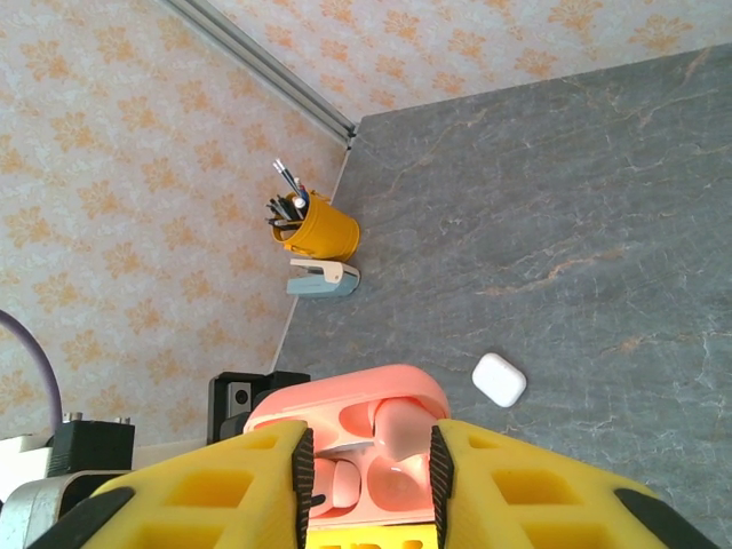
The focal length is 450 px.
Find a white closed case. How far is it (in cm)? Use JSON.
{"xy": [500, 380], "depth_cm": 49.5}
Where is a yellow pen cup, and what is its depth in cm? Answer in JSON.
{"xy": [315, 230], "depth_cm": 69.8}
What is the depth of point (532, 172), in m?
0.582
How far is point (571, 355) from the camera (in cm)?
47.2
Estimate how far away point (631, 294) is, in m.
0.454
